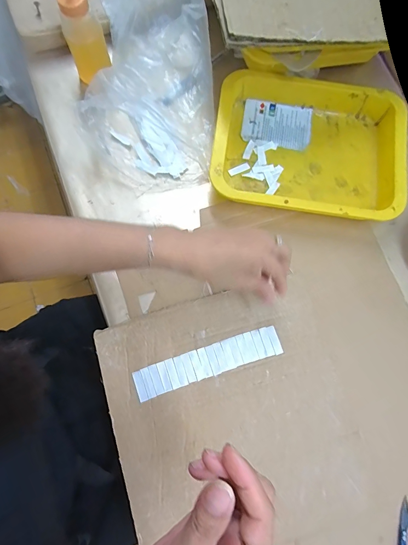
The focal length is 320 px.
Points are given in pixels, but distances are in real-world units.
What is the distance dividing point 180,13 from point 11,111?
1.11 m

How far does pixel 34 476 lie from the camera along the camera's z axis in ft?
0.71

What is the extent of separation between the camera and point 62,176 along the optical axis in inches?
17.57

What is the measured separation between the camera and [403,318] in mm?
426

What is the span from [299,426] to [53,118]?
1.761 ft

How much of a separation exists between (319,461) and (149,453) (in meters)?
0.20

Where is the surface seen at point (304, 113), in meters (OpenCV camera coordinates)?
(0.149, -0.235, 0.495)

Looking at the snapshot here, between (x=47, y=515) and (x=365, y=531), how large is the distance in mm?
345

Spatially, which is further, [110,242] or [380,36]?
[380,36]

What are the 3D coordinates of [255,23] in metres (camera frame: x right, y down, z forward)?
(0.058, -0.280, 0.381)

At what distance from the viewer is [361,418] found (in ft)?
1.28

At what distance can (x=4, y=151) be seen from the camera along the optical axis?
123.6 cm

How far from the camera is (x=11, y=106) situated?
124.0cm

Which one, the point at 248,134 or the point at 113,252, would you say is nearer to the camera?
the point at 113,252

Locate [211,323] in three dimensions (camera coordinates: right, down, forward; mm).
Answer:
(9, 67, 408)

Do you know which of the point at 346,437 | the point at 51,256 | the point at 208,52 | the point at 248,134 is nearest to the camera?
the point at 51,256

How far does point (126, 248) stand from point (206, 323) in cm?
15.0

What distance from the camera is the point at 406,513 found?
36.3 centimetres

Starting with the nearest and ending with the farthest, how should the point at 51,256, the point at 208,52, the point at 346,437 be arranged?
the point at 51,256, the point at 346,437, the point at 208,52

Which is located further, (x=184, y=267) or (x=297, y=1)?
(x=297, y=1)

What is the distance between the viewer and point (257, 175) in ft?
1.52

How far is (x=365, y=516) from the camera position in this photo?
0.35 metres

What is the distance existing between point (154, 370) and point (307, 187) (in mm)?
327
